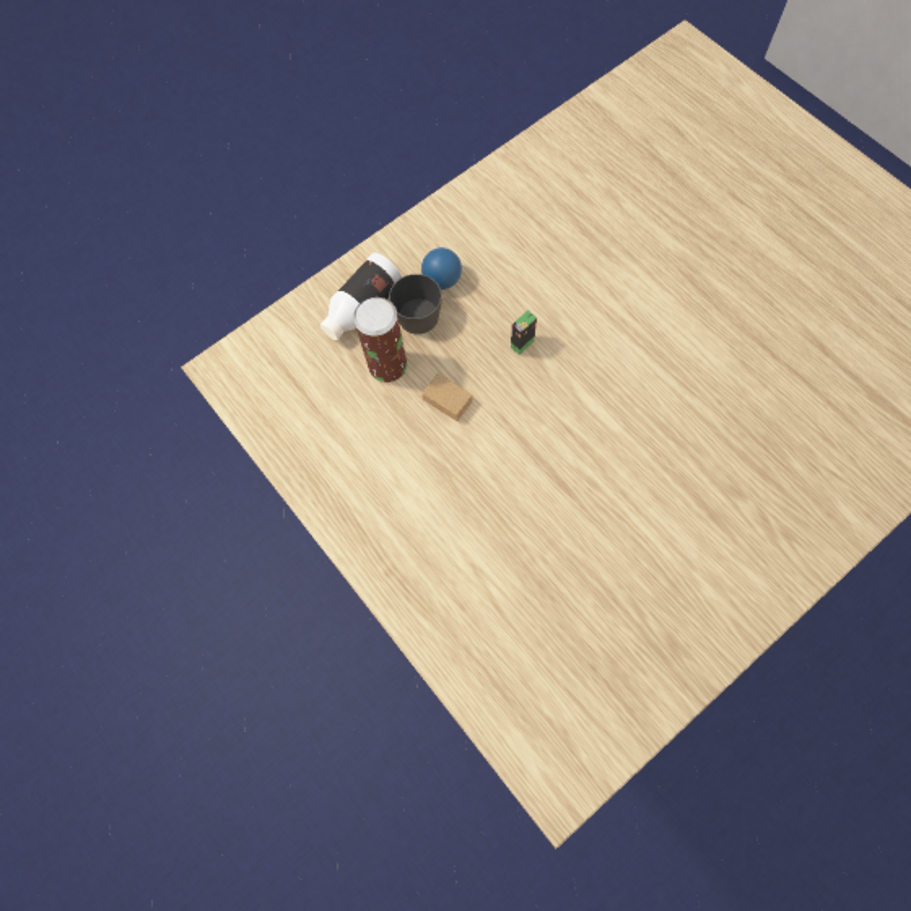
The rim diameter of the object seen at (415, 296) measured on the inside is 0.067 m.
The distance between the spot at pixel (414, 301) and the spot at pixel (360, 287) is 0.086 m.
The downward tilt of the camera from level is 69°.
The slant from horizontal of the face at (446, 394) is 1°.
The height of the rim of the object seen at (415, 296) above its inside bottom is 0.049 m.
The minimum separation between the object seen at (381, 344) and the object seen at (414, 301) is 0.025 m.
